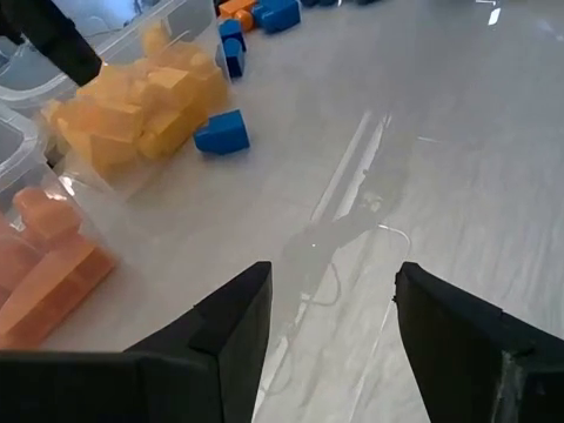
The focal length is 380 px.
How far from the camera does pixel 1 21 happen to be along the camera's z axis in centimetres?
20.7

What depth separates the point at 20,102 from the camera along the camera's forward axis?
294 millimetres

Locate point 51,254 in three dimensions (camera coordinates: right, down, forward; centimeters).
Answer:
(-18.9, 3.5, 31.0)

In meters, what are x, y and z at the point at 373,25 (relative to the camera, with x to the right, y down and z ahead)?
(0.134, -0.273, 0.555)

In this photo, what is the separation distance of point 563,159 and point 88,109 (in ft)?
1.499

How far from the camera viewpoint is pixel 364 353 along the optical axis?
0.280 metres

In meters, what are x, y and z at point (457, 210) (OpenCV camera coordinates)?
(0.159, -0.001, 0.340)

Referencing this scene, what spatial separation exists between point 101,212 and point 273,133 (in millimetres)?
211

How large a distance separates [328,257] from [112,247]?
0.218m

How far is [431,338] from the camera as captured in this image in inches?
3.13

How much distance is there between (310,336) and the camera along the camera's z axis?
0.295 m

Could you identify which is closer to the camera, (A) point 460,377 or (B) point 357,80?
(A) point 460,377

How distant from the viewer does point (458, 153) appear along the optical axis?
38.0 centimetres

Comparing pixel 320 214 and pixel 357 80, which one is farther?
pixel 357 80

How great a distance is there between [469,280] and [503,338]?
26.6 centimetres

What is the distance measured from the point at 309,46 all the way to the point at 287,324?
412 millimetres

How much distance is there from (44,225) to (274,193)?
20.3 cm

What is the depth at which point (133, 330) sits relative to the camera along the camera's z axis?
0.324 metres

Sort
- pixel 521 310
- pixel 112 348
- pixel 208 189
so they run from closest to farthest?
pixel 521 310
pixel 112 348
pixel 208 189

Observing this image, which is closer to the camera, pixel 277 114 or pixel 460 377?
pixel 460 377

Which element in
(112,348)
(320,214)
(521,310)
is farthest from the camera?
(320,214)

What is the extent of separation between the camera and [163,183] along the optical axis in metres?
0.427

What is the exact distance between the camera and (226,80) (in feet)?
1.603
